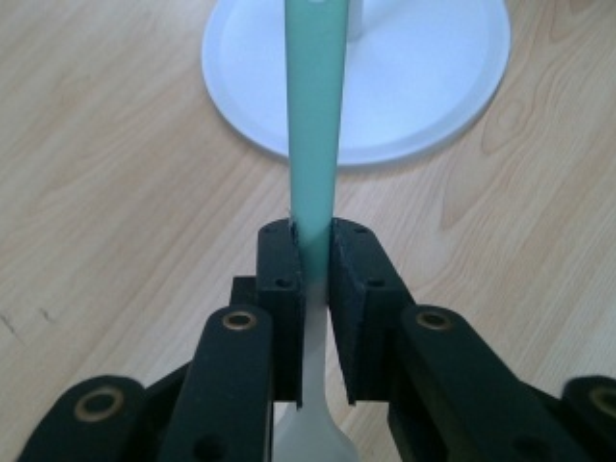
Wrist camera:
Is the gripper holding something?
Yes, its jaws are closed on a utensil.
How far does the spot at pixel 507,328 lie from the point of view of this shot, in centimetres?
The camera is 22.8 centimetres from the spot at pixel 507,328.
Which is the more distant of the teal handle seen at 314,126 and the spot at pixel 18,114?
Looks like the spot at pixel 18,114.
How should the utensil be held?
Grip it firmly around the handle so that it doesn't twist or slip.
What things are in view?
A teal and white utensil, a round white object, a wood-grain surface and black gripper jaws.
